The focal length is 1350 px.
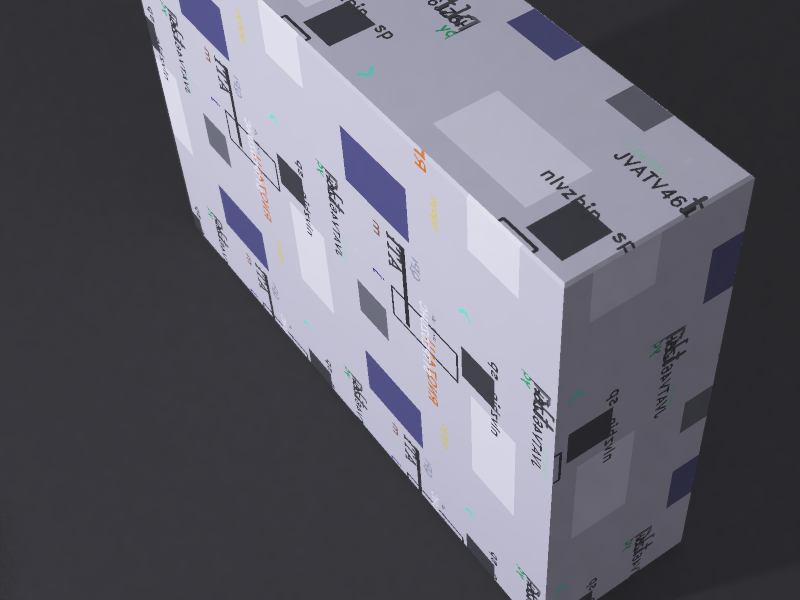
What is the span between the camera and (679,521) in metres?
0.410

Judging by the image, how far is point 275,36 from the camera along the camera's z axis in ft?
1.169

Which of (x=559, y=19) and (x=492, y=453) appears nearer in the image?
(x=492, y=453)

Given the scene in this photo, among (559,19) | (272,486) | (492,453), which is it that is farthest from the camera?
(559,19)

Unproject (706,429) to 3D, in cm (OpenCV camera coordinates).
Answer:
(10.2, 4.3, 45.0)

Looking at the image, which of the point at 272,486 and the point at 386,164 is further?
the point at 272,486

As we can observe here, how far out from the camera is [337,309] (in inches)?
16.61

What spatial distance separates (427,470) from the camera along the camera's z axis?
422mm

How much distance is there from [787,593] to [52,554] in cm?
23.0

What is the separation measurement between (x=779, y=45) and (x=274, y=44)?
29.6 cm

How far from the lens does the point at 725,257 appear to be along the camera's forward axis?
31.9 centimetres

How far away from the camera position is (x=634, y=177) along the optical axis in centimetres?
30.4

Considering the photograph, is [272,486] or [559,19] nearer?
[272,486]

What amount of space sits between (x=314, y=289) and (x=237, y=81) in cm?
7.3

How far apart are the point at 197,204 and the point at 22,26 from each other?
170 millimetres

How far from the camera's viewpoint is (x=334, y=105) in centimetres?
34.4

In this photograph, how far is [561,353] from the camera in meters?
0.301

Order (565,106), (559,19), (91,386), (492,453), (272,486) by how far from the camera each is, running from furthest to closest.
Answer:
1. (559,19)
2. (91,386)
3. (272,486)
4. (492,453)
5. (565,106)

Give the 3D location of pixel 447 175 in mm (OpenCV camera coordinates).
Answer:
(11, -28, 308)

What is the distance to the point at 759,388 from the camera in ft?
1.508

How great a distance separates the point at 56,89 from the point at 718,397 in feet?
1.025

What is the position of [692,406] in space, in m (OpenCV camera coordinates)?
(0.079, 0.029, 0.362)

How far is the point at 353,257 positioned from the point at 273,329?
10.9 cm
